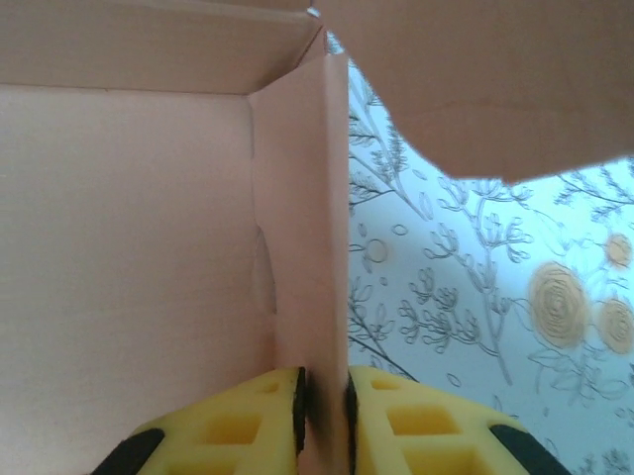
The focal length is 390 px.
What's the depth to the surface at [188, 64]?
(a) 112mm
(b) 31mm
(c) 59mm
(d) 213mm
(a)
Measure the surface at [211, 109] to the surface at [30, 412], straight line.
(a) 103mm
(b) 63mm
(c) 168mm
(a)
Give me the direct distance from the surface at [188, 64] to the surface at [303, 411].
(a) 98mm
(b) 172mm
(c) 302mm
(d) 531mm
(a)
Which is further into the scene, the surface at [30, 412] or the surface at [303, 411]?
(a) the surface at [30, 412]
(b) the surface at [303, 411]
(a)
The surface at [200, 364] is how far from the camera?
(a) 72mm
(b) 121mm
(b)
